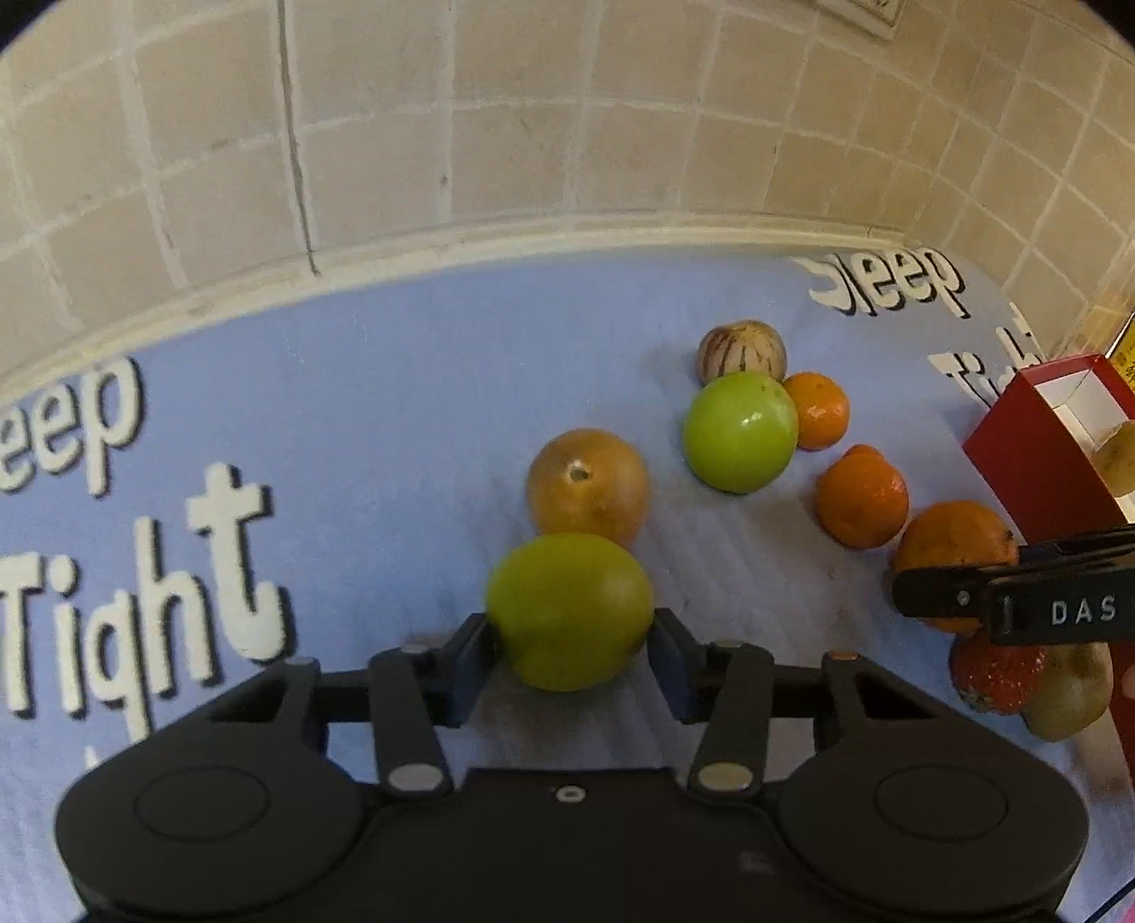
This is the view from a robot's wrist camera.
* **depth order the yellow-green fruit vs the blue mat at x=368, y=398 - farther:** The blue mat.
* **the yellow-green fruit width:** 4.3cm.
